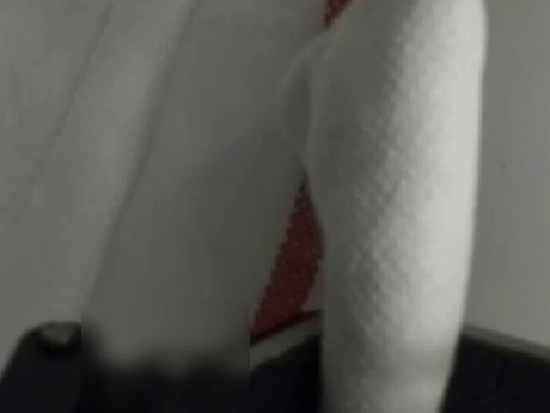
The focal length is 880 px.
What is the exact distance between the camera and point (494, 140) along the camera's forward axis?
3.753 feet

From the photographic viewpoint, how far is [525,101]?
44.26 inches

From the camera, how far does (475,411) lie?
0.145m

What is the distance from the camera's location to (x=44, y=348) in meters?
0.128

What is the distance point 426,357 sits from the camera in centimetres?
13.6

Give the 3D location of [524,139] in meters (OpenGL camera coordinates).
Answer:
(0.308, 0.083, -1.122)

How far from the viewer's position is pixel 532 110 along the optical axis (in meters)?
1.118

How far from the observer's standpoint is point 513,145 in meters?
1.130

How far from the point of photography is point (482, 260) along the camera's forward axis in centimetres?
114.6

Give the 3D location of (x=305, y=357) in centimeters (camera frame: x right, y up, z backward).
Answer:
(0.5, -2.4, -14.1)

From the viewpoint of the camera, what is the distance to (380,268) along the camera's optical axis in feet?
0.441
